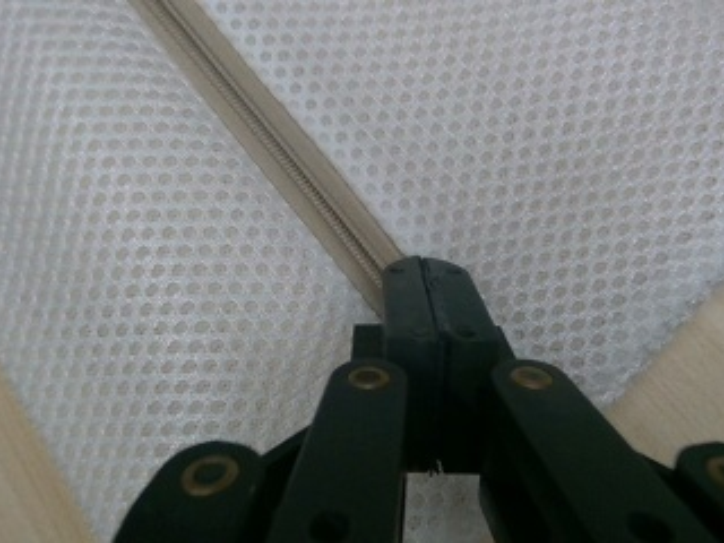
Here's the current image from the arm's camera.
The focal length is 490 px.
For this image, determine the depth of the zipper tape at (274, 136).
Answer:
About 10.5cm.
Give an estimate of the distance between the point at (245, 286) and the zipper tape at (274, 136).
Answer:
About 3.2cm.
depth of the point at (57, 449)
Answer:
About 11.7cm.
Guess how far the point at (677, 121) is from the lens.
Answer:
About 9.6cm.
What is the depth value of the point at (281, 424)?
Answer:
About 9.5cm.
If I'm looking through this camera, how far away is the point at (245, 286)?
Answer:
About 9.9cm.
